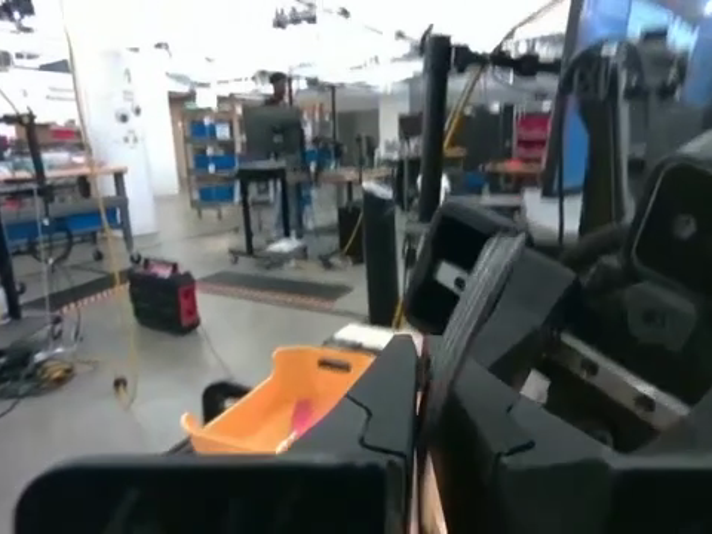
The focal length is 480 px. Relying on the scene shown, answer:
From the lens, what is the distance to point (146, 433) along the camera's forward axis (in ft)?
6.795

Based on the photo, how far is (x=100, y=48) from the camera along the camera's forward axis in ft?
15.171

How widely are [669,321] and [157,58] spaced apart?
5856 mm

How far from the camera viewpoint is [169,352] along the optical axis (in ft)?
9.312

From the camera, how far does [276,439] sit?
553 mm

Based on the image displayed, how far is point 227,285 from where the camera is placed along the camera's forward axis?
13.311ft

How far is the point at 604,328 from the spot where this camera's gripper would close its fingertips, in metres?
0.095

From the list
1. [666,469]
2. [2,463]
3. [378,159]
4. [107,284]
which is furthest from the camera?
[378,159]

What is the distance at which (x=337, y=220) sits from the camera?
4.784 metres

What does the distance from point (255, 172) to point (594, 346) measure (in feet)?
14.647

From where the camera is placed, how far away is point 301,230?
16.403ft

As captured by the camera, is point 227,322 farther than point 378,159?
No

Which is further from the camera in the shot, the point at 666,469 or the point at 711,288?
the point at 711,288

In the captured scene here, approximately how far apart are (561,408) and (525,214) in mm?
937

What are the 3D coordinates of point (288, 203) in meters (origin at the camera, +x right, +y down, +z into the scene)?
(-0.680, -0.637, 4.909)

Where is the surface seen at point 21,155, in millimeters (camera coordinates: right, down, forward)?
(-2059, -689, 3020)

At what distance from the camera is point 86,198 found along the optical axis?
4106 millimetres

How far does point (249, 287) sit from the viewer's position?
4003 mm

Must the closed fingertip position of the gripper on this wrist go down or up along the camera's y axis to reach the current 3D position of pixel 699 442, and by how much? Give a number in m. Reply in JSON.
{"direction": "down", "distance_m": 0.024}

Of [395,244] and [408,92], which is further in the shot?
[408,92]

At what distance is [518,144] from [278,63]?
9.761 ft

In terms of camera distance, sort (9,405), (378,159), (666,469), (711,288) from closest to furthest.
(666,469)
(711,288)
(9,405)
(378,159)

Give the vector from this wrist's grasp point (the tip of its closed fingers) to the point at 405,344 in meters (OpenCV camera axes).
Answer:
(-0.004, -0.004, -0.010)

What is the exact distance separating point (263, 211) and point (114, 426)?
10.598ft

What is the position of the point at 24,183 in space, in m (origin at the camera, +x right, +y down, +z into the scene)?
(-1.940, -0.490, 2.870)

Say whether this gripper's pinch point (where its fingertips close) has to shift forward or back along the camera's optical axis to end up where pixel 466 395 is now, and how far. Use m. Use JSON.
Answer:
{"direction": "back", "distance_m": 0.034}

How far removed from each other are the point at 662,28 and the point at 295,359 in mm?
802
